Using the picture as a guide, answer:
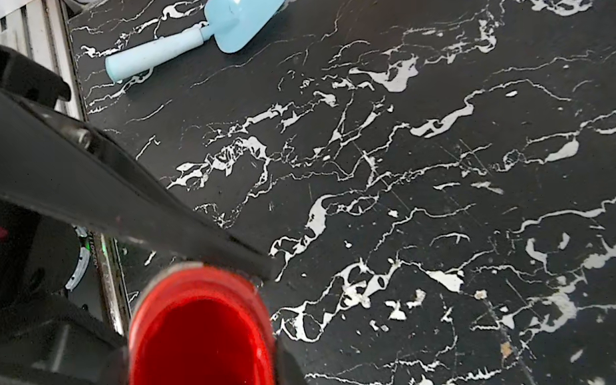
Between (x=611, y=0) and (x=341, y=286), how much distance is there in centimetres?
30.9

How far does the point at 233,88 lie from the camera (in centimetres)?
42.1

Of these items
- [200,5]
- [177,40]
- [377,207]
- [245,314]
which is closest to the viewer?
[245,314]

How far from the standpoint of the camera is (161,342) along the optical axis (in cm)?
8.4

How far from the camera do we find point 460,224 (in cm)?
37.5

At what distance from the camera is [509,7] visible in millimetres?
417

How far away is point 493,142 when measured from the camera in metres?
0.388

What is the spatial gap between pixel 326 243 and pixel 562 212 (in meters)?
0.165

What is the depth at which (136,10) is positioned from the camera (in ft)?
1.492

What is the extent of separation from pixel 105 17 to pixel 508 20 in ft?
1.317

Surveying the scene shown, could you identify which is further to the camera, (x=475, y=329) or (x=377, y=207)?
(x=377, y=207)

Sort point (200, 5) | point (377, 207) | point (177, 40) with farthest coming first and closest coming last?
point (200, 5), point (177, 40), point (377, 207)

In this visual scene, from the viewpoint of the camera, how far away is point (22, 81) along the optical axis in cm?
11.6

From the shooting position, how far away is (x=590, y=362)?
349mm

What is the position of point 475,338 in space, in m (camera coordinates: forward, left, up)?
(0.356, -0.107, -0.089)

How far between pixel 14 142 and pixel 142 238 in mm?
35

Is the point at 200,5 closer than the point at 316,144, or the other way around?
the point at 316,144

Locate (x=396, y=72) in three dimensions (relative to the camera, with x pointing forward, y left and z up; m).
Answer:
(0.410, -0.073, 0.099)

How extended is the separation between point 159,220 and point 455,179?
31.8cm

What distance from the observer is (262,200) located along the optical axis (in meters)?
0.392

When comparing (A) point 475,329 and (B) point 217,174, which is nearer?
(A) point 475,329

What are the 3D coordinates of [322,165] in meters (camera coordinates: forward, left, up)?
(0.395, -0.009, 0.023)

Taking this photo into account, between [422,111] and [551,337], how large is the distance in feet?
0.549
